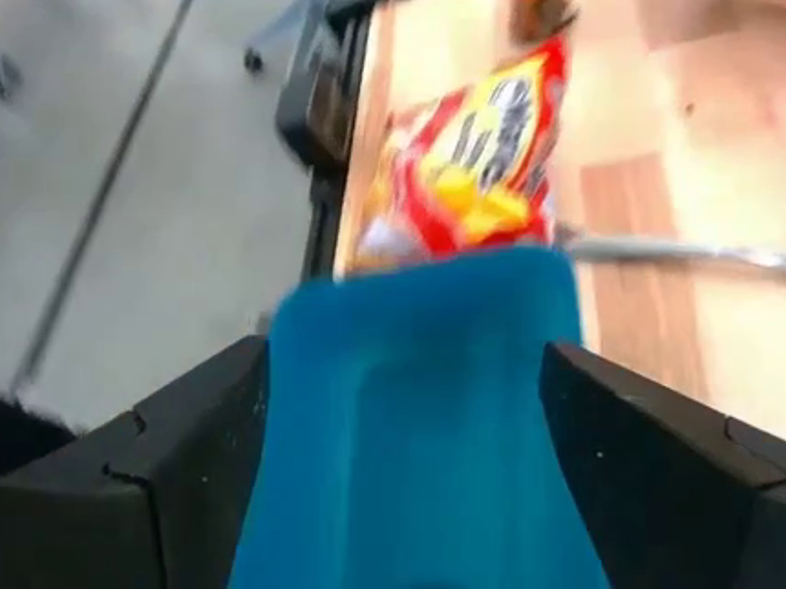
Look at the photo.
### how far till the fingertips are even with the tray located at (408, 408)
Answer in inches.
5.7 in.

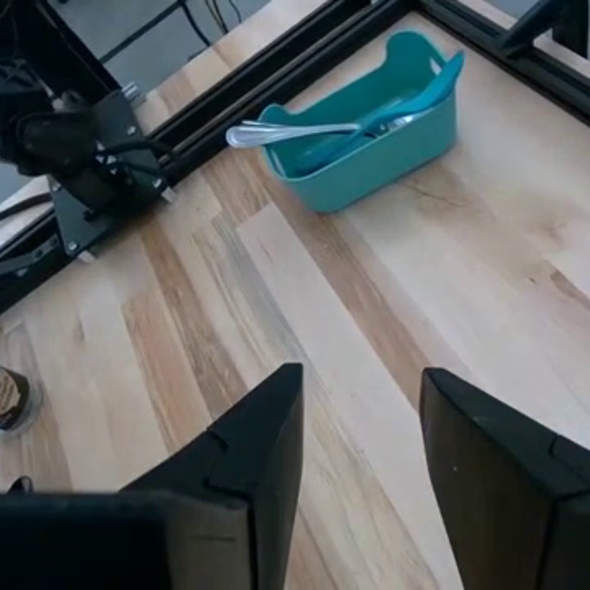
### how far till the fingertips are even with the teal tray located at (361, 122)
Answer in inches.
15.9 in.

